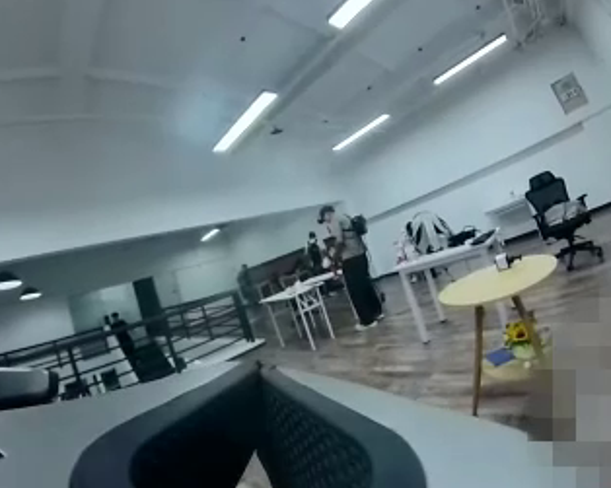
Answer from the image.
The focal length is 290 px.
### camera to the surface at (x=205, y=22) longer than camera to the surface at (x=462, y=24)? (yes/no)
No

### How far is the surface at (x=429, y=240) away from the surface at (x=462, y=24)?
Somewhere around 3.60m.

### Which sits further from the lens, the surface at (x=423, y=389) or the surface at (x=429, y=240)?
Probably the surface at (x=429, y=240).

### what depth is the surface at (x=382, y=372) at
Roughly 2.60m from the viewpoint.

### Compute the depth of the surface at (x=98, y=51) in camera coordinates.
I'd say 2.33m.

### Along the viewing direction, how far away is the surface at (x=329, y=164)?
Looks like 7.25m.

